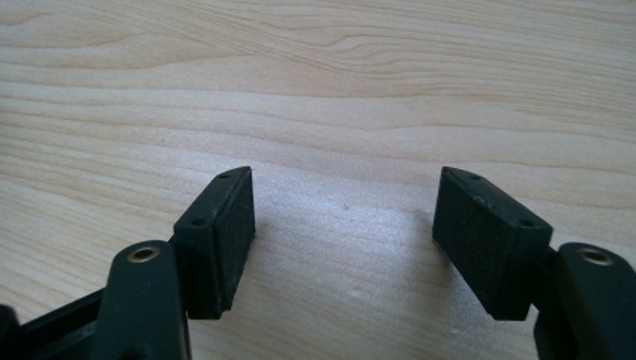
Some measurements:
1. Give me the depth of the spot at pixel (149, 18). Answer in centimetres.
Estimated at 16.2 cm.
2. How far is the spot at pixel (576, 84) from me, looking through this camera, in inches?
Estimated at 5.6 in.
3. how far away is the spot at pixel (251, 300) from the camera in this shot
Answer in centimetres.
Depth: 9.8 cm.
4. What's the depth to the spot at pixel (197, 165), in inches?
Roughly 4.7 in.
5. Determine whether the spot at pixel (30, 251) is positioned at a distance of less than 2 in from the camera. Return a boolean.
false
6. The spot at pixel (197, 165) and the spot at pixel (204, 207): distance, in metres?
It's about 0.055 m.
